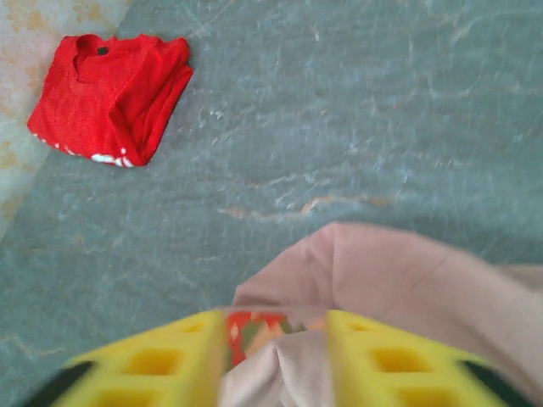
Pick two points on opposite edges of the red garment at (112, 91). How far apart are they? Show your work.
Physical size ~ 17.7 cm
Opposite edges: (86, 157), (133, 39)
Size in the image = sqrt((133 - 86)**2 + (157 - 39)**2) = 127 px
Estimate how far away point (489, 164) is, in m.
0.247
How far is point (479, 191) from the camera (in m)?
0.244
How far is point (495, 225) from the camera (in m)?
0.234
